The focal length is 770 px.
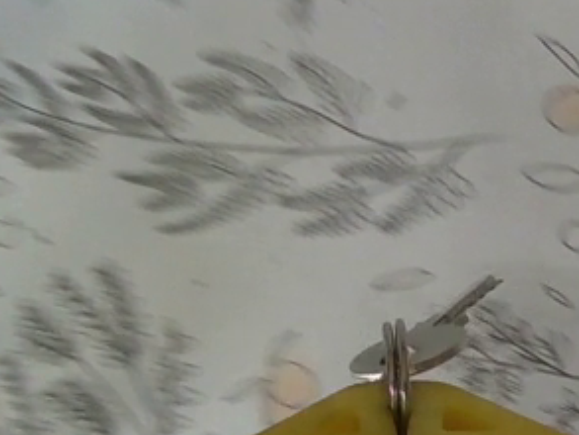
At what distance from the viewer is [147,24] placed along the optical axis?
0.157 m

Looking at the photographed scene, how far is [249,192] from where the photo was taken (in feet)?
0.501

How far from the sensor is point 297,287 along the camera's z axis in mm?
151

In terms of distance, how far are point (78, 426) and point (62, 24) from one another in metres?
0.082

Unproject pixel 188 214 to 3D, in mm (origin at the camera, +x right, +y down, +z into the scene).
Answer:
(-19, -1, 157)

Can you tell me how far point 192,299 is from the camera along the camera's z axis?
0.158 metres

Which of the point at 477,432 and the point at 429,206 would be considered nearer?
the point at 477,432

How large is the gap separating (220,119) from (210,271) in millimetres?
30

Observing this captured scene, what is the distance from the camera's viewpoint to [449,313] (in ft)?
0.466

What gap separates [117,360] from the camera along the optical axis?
0.540 feet

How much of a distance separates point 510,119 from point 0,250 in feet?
0.356

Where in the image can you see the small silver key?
(425, 341)

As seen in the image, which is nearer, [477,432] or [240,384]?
[477,432]

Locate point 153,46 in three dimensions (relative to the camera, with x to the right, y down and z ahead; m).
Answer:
(-0.027, -0.034, 0.157)

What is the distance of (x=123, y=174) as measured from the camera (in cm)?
16.1

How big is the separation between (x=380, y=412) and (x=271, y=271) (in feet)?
0.229

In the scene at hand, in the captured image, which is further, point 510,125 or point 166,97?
point 166,97

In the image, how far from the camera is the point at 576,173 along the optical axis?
0.133m
